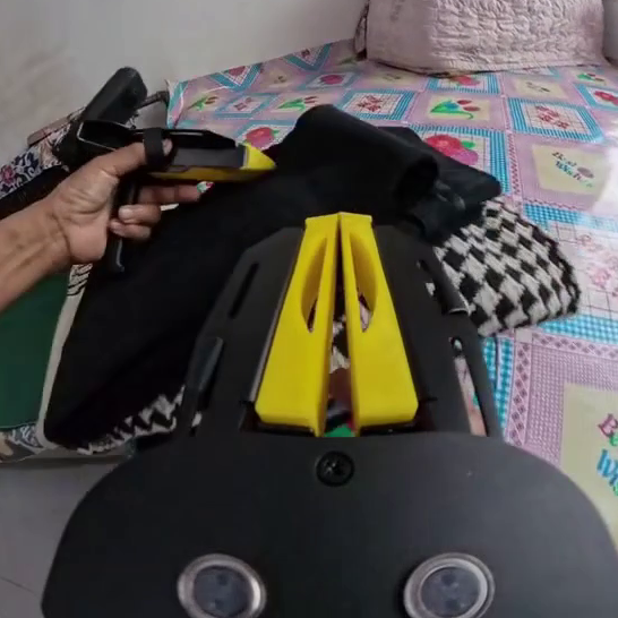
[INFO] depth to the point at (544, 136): 45.9 centimeters
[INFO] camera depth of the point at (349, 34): 103.0 centimeters
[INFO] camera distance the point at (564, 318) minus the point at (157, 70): -79.4 centimeters
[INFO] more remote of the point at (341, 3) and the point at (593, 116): The point at (341, 3)
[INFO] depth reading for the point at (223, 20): 94.3 centimeters
